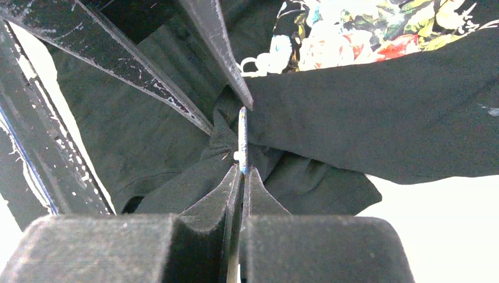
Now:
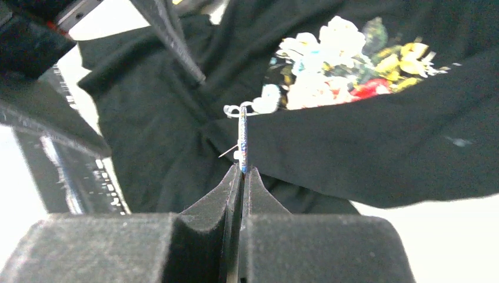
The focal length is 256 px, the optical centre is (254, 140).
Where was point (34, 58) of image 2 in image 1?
out of view
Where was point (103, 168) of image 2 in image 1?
[68, 136]
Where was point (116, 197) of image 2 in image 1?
[87, 171]
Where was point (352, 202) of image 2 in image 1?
[368, 176]
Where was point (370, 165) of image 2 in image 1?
[393, 136]
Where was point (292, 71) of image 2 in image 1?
[306, 21]
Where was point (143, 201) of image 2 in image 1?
[121, 176]
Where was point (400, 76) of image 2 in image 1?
[433, 31]
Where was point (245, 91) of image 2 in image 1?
[247, 44]
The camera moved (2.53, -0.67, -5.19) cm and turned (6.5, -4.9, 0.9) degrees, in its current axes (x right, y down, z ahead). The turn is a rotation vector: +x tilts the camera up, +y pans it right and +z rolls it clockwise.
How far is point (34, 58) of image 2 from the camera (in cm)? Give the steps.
Match in image 1: out of view, so can't triangulate
Depth by eye ~ 16.9 cm
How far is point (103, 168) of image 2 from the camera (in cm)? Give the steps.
Match in image 1: (68, 136)
Lens distortion: small
Corrected for the turn = (68, 136) rotated by (-6.5, 4.9, -0.9) degrees = (99, 167)
Shift in x = 99 - 103 = -4 px, too small to triangulate
Depth by eye ~ 37.4 cm
